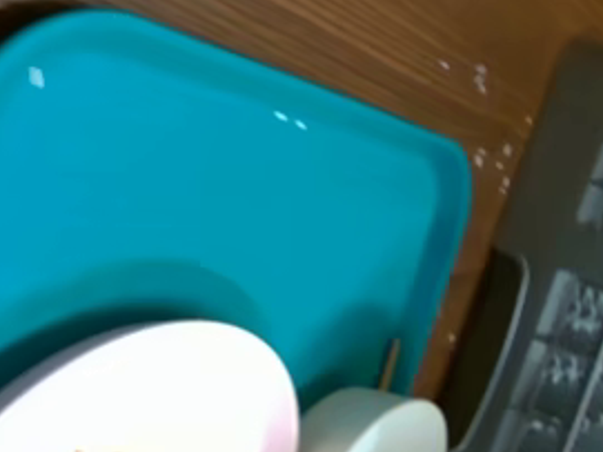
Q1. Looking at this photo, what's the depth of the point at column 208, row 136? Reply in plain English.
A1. 294 millimeters or so.

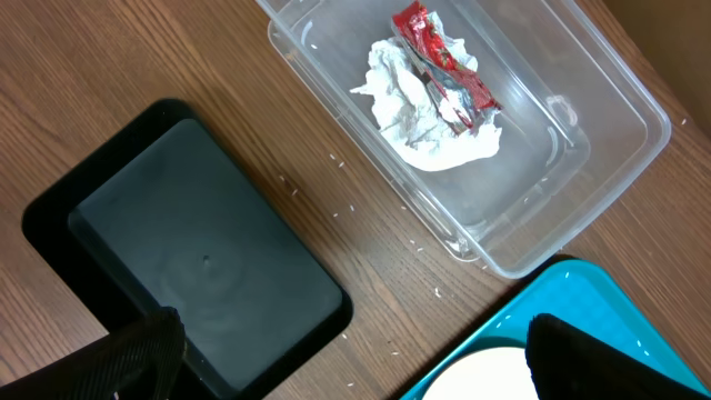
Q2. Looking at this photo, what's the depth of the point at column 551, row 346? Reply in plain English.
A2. 85 millimeters or so.

